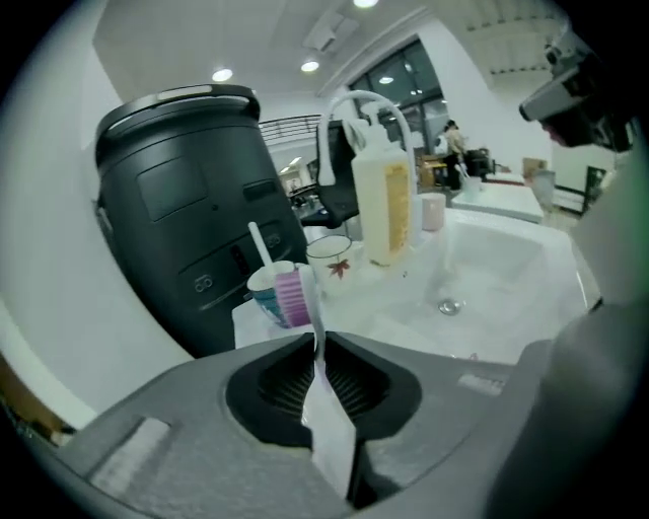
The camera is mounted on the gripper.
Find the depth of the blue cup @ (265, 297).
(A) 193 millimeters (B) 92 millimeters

A

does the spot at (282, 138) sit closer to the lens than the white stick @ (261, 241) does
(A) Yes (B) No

B

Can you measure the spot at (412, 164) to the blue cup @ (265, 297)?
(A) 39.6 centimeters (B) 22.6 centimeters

A

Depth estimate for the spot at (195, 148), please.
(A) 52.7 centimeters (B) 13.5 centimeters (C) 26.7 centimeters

C

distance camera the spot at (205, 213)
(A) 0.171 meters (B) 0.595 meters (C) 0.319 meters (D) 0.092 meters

C

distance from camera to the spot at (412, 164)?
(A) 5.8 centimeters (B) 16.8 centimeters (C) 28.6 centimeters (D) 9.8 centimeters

C

